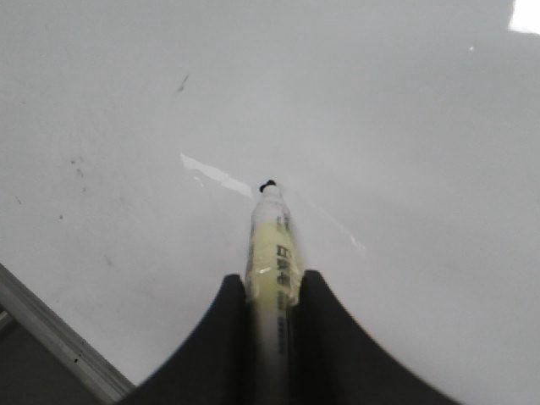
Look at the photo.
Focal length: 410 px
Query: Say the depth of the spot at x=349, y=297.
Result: 17.2 cm
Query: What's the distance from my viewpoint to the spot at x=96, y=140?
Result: 23.7 cm
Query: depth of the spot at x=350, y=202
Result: 17.3 cm
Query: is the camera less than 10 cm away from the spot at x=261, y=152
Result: No
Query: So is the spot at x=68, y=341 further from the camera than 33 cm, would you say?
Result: No
